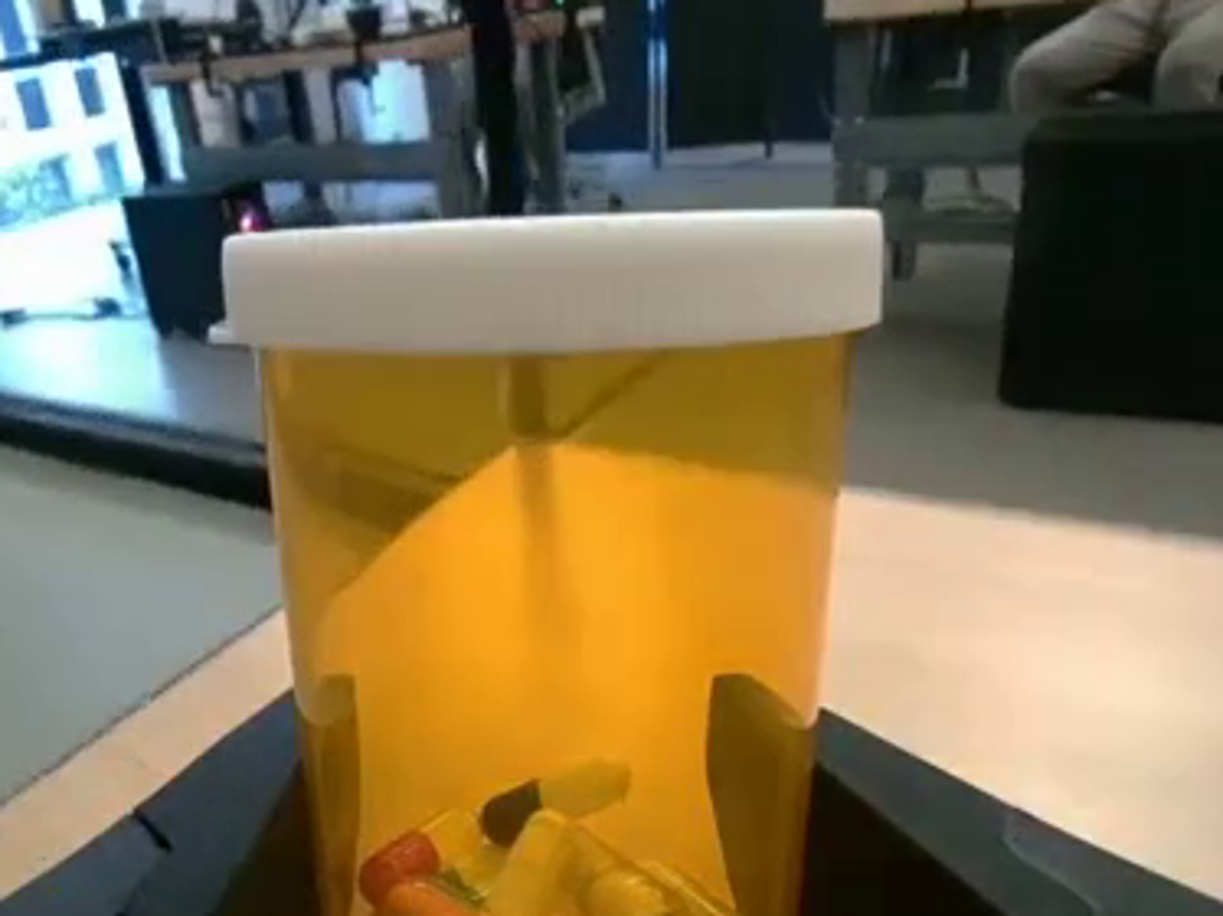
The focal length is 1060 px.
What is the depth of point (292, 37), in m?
3.364
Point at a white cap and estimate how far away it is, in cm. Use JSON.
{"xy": [665, 279], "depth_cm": 5.4}
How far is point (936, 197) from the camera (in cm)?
281.8
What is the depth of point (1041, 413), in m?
2.312
